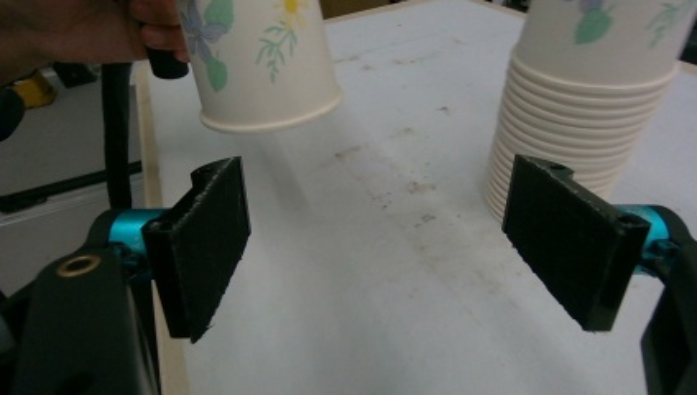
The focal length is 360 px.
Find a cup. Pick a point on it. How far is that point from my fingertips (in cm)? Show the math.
Where the fingertips would meet: pixel (376, 218), depth ~ 11.2 cm
Cup: pixel (262, 66), depth ~ 13.9 cm
Forward = object depth - fingertip depth = 13.9 - 11.2 = 2.7 cm
Right of the fingertips ~ -4.2 cm
Down from the fingertips ~ -5.7 cm
Straight-line distance = sqrt(forward**2 + right**2 + down**2) = sqrt(2.7**2 + (-4.2)**2 + (-5.7)**2) = 7.6 cm
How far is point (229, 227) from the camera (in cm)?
9.8
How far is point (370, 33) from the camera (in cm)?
50.4
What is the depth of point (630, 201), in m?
0.237
